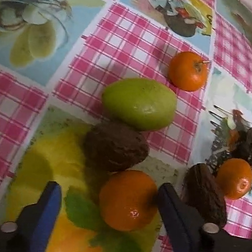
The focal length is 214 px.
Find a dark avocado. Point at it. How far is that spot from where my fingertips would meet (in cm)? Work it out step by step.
Where the fingertips would meet: at (107, 185), depth: about 13.1 cm
Dark avocado: at (116, 146), depth: about 12.2 cm
Forward = object depth - fingertip depth = 12.2 - 13.1 = -0.9 cm
Right of the fingertips: about 0.5 cm
Down from the fingertips: about -2.5 cm
Total distance = sqrt(forward^2 + right^2 + down^2) = sqrt((-0.9)^2 + 0.5^2 + (-2.5)^2) = 2.7 cm
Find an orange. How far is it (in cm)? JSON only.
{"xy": [127, 200], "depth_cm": 11.3}
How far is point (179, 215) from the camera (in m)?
0.086
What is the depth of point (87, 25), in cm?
17.3
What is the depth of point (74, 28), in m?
0.168
